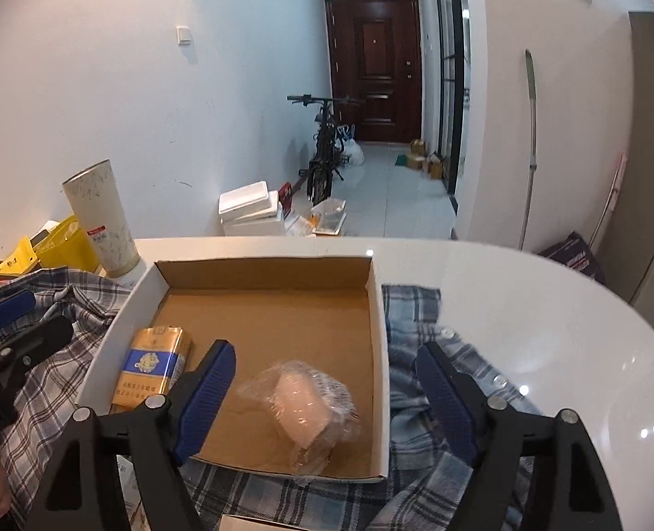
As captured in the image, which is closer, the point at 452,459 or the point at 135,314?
the point at 452,459

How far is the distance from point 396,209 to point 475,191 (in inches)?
33.95

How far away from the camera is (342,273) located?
0.260m

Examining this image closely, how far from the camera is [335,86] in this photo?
3.235m

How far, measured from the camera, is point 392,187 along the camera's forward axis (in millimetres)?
2384

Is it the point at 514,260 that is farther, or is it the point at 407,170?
the point at 407,170

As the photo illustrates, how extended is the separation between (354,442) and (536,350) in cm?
19.5

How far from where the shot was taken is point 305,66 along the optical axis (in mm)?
2236

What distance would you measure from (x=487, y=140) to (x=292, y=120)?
1.663m

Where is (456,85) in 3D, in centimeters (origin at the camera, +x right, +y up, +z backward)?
(99.1, 137.8, -168.7)

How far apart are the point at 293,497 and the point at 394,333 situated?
0.156 meters

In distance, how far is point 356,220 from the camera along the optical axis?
76.25 inches

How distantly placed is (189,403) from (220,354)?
0.090 ft

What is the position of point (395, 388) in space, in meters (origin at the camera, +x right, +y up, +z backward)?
(0.051, -0.091, -0.192)

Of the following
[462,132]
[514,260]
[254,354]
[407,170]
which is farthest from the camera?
[407,170]

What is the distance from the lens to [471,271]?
12.22 inches

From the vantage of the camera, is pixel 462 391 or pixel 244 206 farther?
pixel 244 206

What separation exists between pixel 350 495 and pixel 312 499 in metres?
0.024

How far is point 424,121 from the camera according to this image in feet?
10.300

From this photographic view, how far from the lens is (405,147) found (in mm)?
3415

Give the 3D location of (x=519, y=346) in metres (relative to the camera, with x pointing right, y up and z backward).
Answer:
(0.185, -0.077, -0.218)

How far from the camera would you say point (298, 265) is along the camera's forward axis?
0.259m

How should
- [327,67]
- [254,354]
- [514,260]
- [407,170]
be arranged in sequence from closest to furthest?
[254,354] < [514,260] < [407,170] < [327,67]
